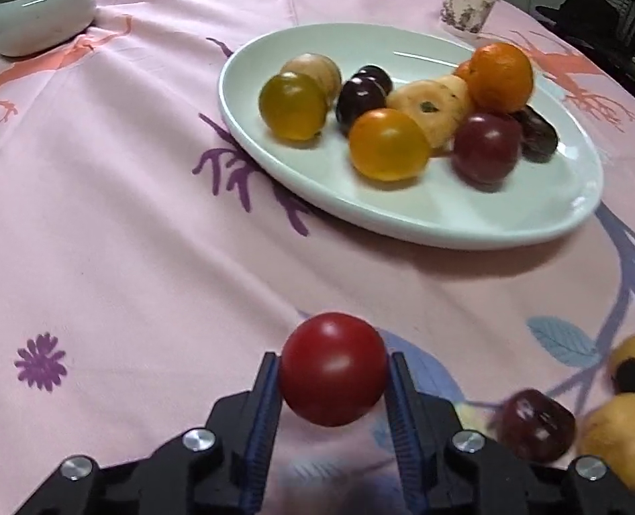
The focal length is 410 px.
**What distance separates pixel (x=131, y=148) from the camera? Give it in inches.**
About 9.0 in from the camera.

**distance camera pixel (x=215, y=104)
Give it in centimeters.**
Pixel (x=215, y=104) sits about 26.0 cm away.

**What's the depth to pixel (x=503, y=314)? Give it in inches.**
Its depth is about 7.1 in.

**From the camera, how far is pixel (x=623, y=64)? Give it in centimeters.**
Close to 82.6 cm.

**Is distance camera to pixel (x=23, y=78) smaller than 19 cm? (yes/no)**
no

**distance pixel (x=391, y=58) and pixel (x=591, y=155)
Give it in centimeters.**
Somewhere around 18.2 cm.

